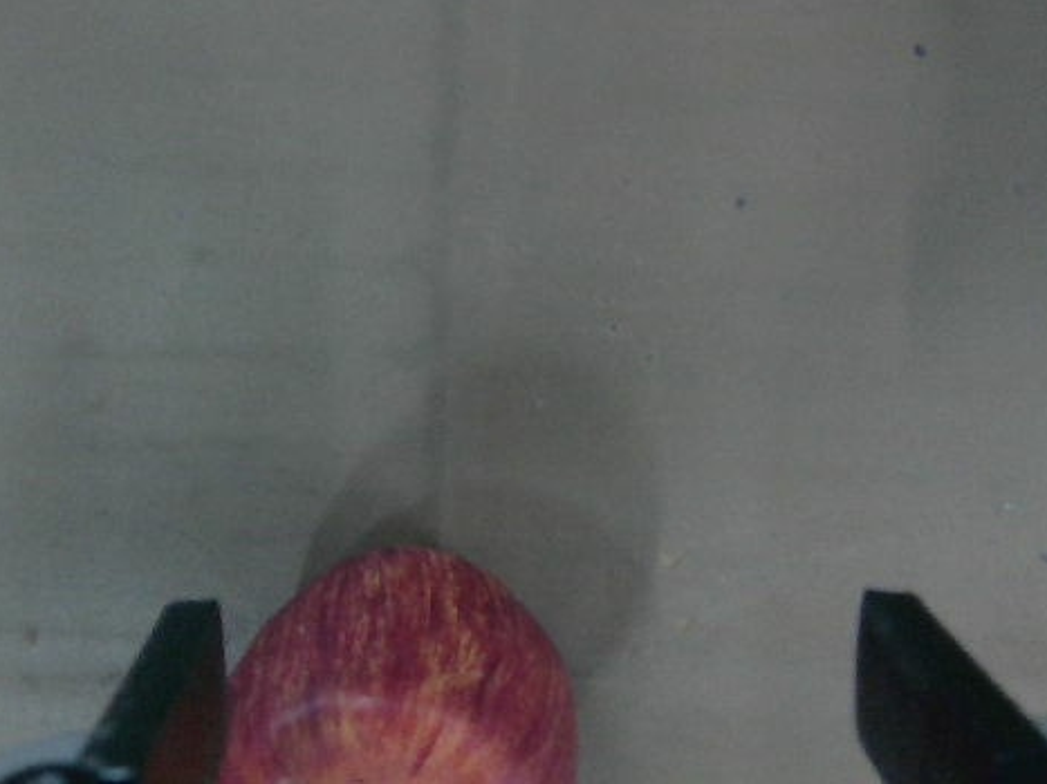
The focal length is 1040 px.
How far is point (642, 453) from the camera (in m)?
0.223
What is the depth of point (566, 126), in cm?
21.8
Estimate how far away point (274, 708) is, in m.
0.168
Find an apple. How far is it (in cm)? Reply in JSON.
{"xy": [404, 670], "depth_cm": 16.8}
